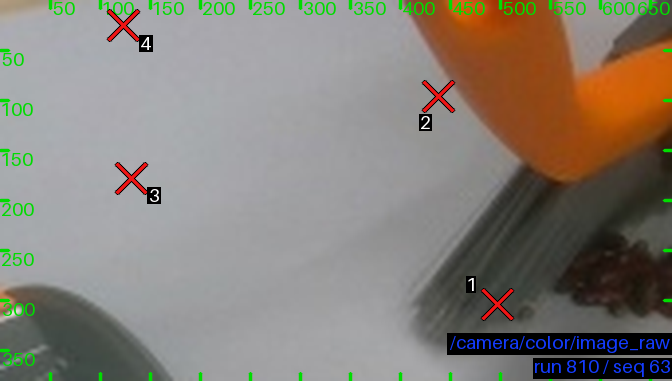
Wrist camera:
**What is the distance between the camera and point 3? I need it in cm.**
about 29 cm

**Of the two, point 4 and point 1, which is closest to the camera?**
point 1

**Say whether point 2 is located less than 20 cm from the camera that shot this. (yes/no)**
no

